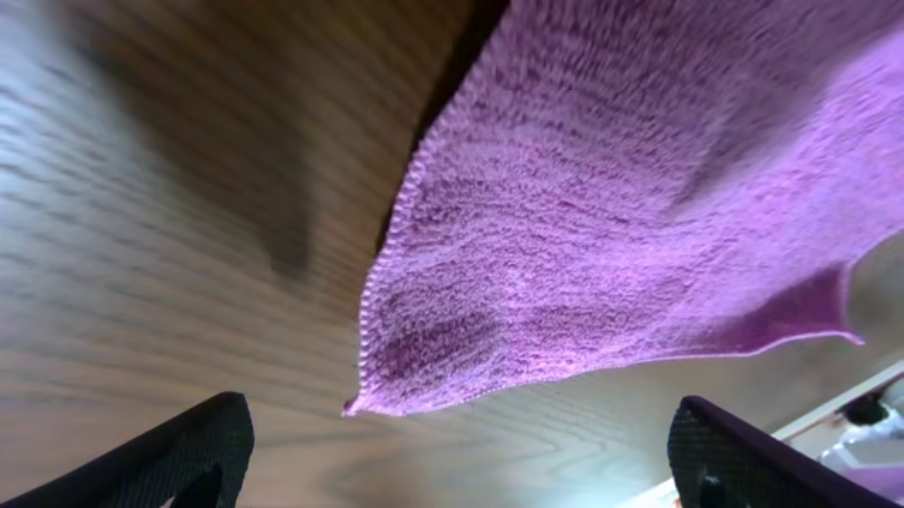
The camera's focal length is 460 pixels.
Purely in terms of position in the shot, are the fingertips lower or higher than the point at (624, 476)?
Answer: In the shot, the fingertips appear higher than the point at (624, 476).
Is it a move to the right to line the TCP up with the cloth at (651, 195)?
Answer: Yes.
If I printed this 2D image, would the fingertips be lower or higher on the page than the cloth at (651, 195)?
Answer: The fingertips are lower in the 2D image.
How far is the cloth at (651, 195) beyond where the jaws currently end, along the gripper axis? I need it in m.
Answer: 0.052 m from the fingertips.
